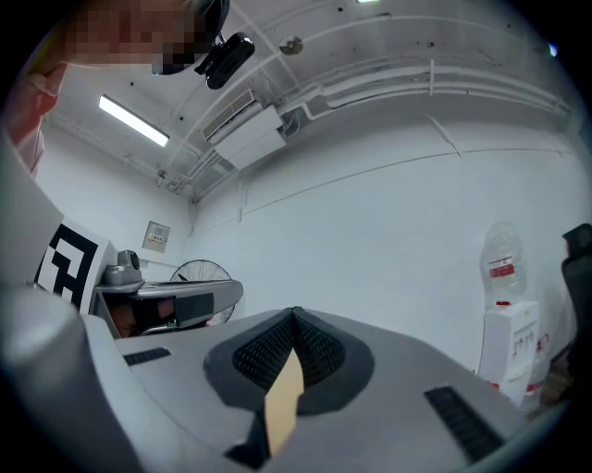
Question: How much farther off is the point at (204, 200) than the point at (256, 300) (centimetres)? A rough figure will do.
Answer: 137 cm

Question: How far away from the viewer does the point at (249, 127) sit (centimetres)? A rough figure will do.
Answer: 129 cm

Question: Ranking the point at (256, 114) and the point at (208, 208) by distance from the camera, which comes out farther?
Answer: The point at (208, 208)

Question: Is the point at (181, 182) farther from the camera than the point at (211, 145)? (yes/no)
Answer: Yes

